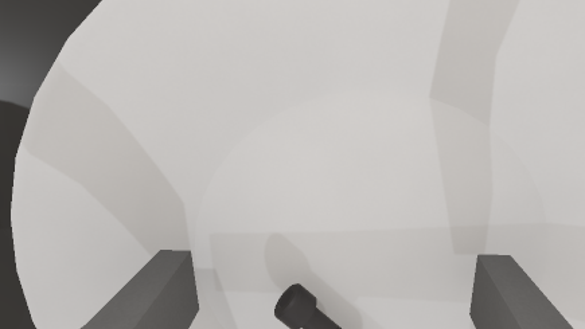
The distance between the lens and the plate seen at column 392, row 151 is 10.4 cm.
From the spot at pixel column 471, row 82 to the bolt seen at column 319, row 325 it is 8.7 cm.
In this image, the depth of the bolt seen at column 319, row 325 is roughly 11.7 cm.
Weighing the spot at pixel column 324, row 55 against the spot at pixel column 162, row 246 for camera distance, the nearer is the spot at pixel column 324, row 55.
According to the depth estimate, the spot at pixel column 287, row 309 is 11.4 cm from the camera.
